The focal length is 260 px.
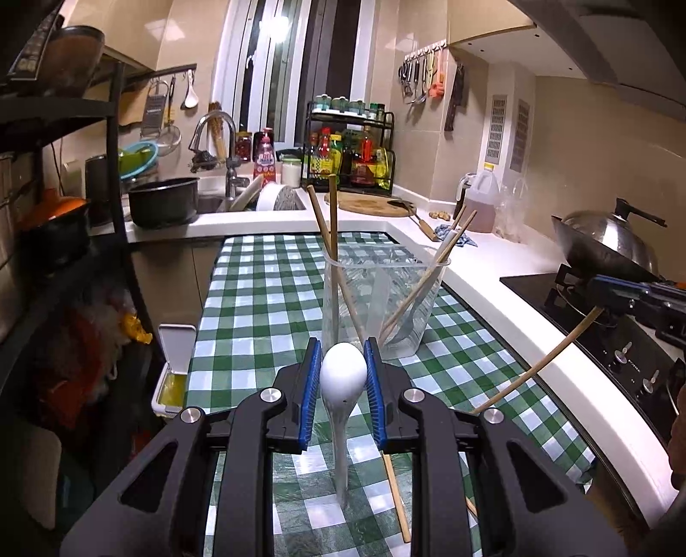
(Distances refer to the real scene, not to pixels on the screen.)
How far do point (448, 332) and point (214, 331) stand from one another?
38.0cm

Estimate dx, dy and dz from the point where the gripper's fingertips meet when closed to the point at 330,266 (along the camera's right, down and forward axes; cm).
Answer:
(-1.4, -4.7, 14.2)

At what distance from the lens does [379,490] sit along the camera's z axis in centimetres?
19.0

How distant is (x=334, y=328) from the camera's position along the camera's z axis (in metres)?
0.312

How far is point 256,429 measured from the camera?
6.2 centimetres

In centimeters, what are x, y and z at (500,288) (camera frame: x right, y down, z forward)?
(31.8, 1.9, 46.9)

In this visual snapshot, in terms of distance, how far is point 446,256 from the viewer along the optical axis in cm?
29.1

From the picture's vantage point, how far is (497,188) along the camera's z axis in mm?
778

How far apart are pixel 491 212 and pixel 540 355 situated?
64.1cm

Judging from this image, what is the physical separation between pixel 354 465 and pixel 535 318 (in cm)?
39.1

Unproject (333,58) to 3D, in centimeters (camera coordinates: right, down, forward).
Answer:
(-5.4, -112.7, 100.0)

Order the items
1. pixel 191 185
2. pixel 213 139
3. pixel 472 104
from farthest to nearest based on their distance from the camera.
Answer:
pixel 213 139, pixel 472 104, pixel 191 185

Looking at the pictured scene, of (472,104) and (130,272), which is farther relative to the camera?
(472,104)

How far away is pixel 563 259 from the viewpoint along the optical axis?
68.1 cm

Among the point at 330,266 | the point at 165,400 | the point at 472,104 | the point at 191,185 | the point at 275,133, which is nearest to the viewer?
the point at 330,266

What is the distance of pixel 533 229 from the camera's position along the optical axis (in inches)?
32.43

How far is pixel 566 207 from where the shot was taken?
26.22 inches

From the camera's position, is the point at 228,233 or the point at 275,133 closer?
the point at 228,233

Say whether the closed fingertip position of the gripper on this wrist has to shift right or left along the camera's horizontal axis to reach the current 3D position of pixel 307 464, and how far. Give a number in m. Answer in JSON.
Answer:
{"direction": "left", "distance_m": 0.036}

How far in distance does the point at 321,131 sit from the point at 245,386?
1.058m

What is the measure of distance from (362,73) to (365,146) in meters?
0.485

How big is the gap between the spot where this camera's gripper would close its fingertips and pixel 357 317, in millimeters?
179

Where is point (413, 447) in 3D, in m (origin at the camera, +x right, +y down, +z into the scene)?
(0.020, 0.049, 0.064)

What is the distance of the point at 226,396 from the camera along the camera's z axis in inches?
10.53

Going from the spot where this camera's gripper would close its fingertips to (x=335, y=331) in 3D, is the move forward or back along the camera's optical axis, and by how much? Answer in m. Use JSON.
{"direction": "forward", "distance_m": 0.184}

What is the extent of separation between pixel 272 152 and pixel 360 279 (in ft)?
3.306
